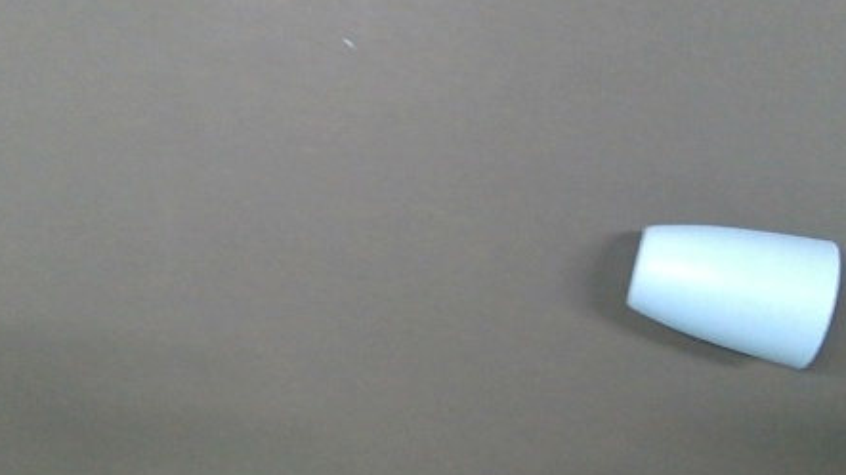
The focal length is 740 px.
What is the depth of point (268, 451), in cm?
57.2
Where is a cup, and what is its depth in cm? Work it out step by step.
Location: (751, 290)
Edge pixels: (635, 263), (834, 309)
Size in pixels = √((834 − 635)² + (309 − 263)²) = 204 px
True size ≈ 11.0 cm
Distance from the camera = focal length × true size / size in pixels = 740 × 11.0 / 204 = 39.9 cm
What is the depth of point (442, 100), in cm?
49.6
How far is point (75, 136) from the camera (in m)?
0.554
